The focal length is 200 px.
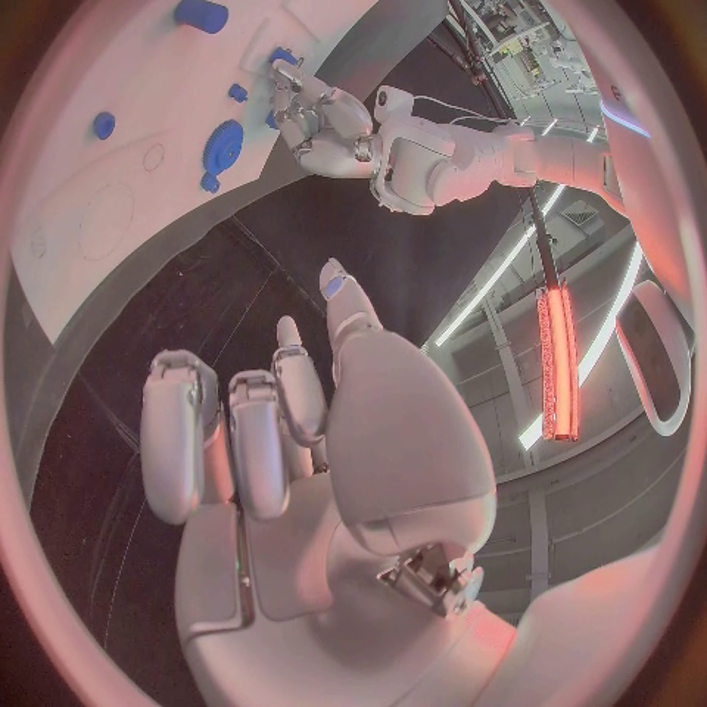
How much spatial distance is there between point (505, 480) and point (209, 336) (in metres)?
2.125

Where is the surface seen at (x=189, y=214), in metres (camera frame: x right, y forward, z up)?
(-0.223, 0.201, 0.157)

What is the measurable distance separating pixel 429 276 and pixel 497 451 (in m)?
2.208

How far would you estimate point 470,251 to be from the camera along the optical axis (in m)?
1.122

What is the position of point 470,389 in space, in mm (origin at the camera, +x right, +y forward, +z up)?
(1727, 2444, -412)

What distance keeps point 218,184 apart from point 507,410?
10.257 ft

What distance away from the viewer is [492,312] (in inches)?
90.95

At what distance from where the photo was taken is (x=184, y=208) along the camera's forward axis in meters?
0.183

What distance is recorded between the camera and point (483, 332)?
2413 mm

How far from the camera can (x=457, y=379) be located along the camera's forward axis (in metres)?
2.540

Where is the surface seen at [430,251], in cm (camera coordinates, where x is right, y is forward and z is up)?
(51.2, 108.9, 49.7)

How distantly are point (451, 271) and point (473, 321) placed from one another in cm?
173.5

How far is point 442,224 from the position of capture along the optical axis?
1008 mm

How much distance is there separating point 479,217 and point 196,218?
4.739 ft

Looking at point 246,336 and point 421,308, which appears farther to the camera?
point 421,308

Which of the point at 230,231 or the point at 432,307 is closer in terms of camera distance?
the point at 230,231

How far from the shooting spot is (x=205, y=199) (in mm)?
215

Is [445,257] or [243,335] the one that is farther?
[445,257]

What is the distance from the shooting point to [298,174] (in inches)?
20.38

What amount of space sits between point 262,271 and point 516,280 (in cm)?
342.8

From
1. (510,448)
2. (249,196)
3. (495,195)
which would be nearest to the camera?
(249,196)

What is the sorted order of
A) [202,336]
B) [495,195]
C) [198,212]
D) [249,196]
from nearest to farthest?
[198,212] → [249,196] → [202,336] → [495,195]

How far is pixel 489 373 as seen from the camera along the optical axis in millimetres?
2334
